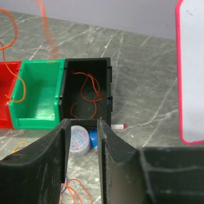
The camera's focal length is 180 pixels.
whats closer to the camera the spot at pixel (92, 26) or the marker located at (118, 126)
the marker located at (118, 126)
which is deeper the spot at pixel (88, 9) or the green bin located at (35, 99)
the spot at pixel (88, 9)
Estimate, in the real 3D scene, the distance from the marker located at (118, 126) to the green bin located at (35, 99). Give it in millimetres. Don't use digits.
two hundred fifty millimetres
